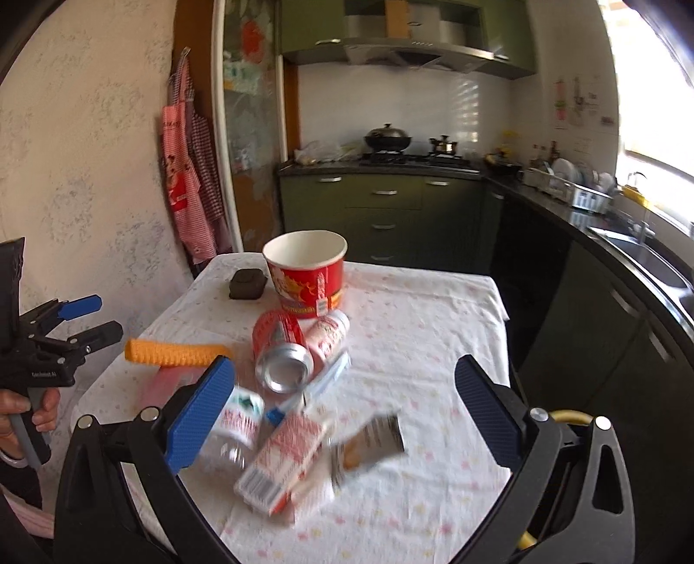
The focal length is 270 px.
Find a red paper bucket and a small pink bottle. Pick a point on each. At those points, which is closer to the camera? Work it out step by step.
Red paper bucket: at (306, 274), depth: about 37.8 cm
Small pink bottle: at (328, 337), depth: about 33.4 cm
Depths: 33.4 < 37.8
Closer to the camera: small pink bottle
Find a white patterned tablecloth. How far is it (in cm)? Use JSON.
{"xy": [412, 330], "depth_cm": 39.2}
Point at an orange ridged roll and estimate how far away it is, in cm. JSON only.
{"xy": [175, 354], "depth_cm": 27.3}
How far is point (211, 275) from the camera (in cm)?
54.1
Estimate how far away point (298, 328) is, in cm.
31.4
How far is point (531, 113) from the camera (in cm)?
121.0
